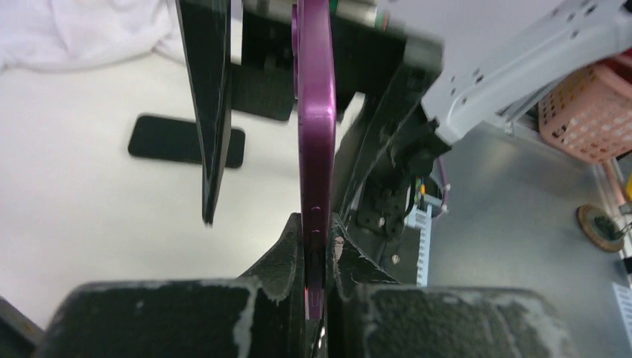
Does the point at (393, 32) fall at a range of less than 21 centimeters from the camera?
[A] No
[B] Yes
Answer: [B] Yes
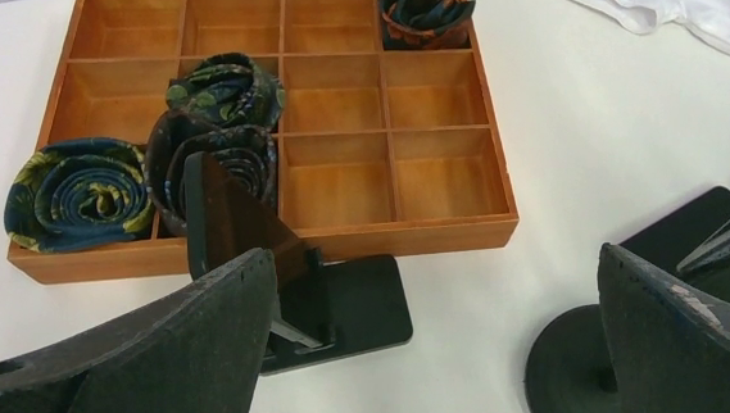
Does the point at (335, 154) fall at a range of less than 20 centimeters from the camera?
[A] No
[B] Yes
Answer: [A] No
